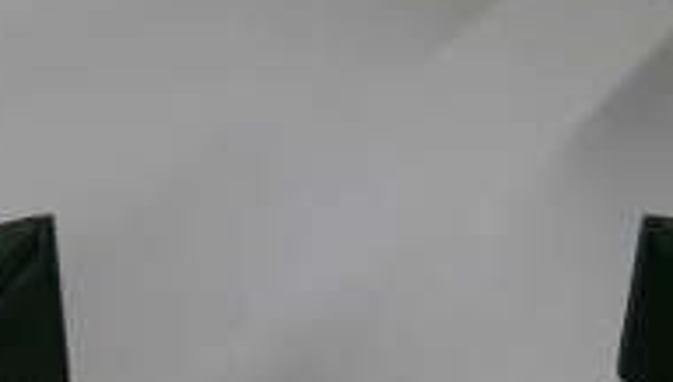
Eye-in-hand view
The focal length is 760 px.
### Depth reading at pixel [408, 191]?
Maybe 0.23 meters.

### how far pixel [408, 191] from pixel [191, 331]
Somewhere around 0.08 meters.

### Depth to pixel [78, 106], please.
Depth: 0.22 meters.

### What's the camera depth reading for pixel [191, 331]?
I'd say 0.19 meters.

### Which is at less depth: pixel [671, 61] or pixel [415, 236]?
Pixel [415, 236] is the nearer one.

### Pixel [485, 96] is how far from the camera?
Its depth is about 0.26 meters.

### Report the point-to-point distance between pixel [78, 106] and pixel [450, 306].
Approximately 0.12 meters.

